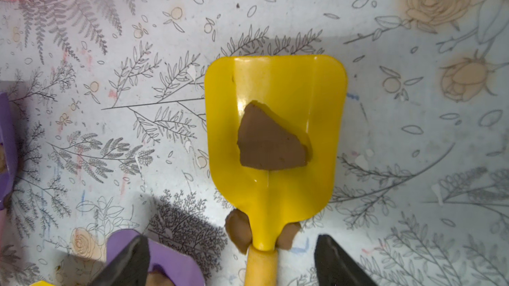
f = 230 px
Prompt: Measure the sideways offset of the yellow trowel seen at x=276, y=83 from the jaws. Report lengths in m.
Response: It comes to 0.022 meters to the right.

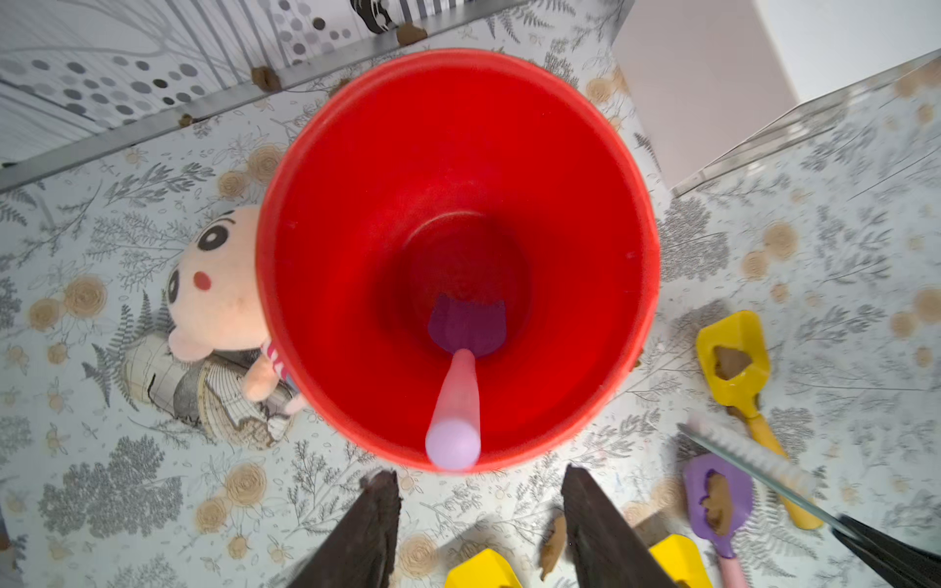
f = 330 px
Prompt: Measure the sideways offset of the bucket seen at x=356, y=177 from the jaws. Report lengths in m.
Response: It comes to 0.075 meters to the left.

